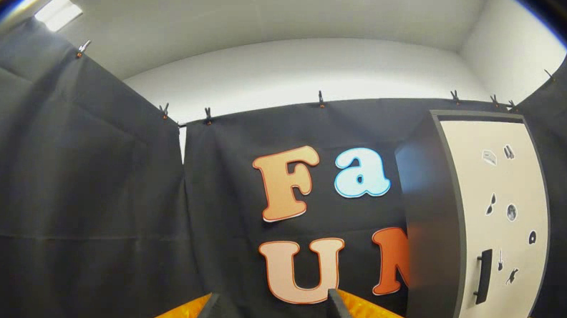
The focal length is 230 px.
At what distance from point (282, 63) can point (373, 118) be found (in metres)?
1.10

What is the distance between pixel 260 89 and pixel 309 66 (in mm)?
471

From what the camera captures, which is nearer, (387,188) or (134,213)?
(134,213)

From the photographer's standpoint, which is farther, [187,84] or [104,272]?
[187,84]

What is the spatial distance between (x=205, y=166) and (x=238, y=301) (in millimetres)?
746

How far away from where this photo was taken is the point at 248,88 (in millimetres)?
1778

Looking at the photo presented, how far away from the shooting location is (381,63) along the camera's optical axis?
1712 mm

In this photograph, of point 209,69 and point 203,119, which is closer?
point 203,119

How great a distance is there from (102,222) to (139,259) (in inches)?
7.47

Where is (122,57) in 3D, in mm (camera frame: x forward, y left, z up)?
(1896, 1782, 1425)

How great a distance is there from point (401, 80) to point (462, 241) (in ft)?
5.53

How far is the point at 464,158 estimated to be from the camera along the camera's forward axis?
1.411 ft

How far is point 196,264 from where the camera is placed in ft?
2.73

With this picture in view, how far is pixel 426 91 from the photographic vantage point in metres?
1.56

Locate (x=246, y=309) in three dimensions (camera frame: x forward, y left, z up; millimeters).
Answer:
(807, 160, -764)

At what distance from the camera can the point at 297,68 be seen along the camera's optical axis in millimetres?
1775

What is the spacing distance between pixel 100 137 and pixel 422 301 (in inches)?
46.21

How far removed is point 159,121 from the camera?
938mm

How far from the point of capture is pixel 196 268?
2.675 feet

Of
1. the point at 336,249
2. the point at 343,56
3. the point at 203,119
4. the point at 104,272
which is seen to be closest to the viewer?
the point at 104,272

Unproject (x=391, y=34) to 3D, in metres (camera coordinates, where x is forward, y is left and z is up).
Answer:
(1.792, -1.083, 1.465)

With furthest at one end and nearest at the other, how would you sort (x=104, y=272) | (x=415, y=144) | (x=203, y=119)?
(x=203, y=119), (x=415, y=144), (x=104, y=272)

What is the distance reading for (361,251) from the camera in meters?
0.80
